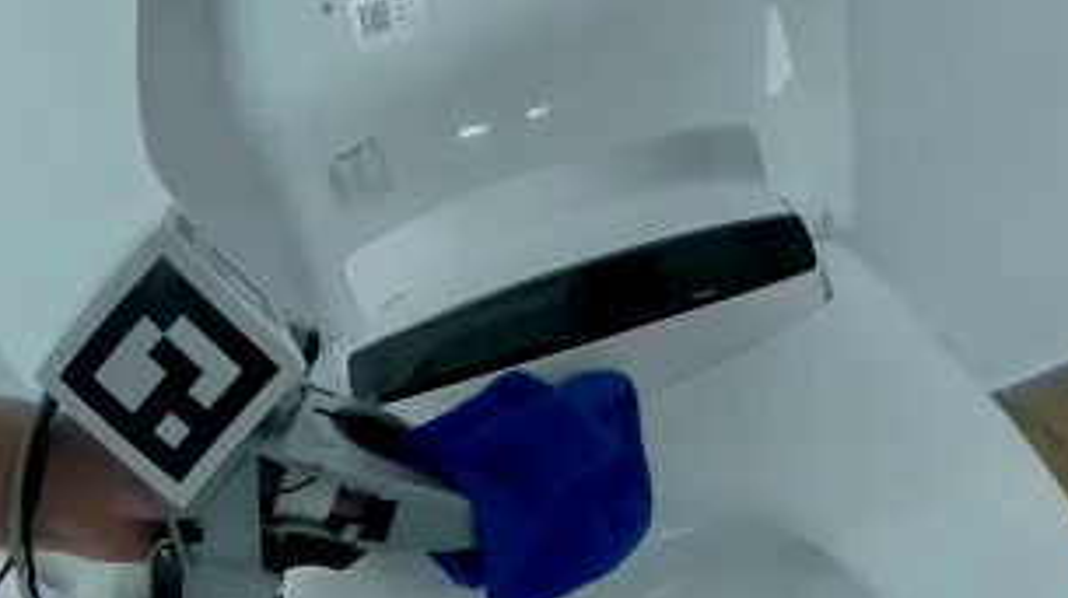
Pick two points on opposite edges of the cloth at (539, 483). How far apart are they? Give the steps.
Actual size ≈ 11.0 cm
Edge pixels: (489, 386), (590, 582)
Apparent size = √((590 − 489)² + (582 − 386)²) = 220 px
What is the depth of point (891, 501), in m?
0.220
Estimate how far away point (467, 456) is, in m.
0.227
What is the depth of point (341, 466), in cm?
17.7
